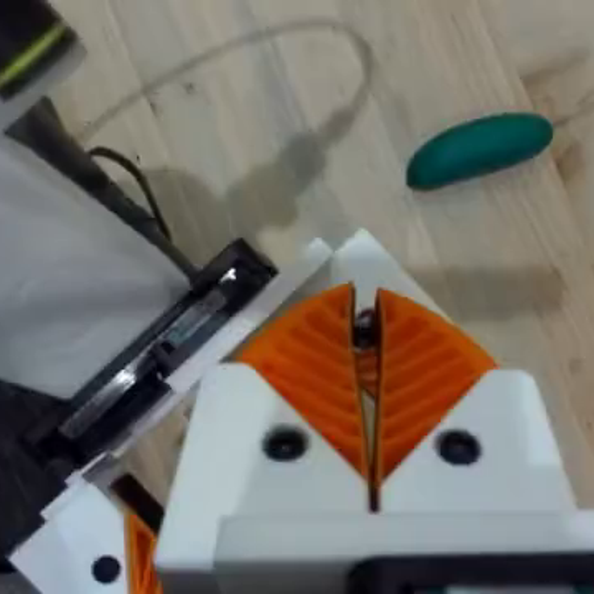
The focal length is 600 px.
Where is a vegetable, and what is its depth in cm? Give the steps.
Location: (480, 150)
Edges: (406, 171), (551, 123)
Span in the image = √((551 − 406)² + (171 − 123)²) = 153 px
Physical span ≈ 9.0 cm
Distance = focal length × physical span ÷ span in the image = 600 × 9.0 ÷ 153 = 35.3 cm
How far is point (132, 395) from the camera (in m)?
0.21
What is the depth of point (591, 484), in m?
0.38
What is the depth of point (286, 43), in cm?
39.0
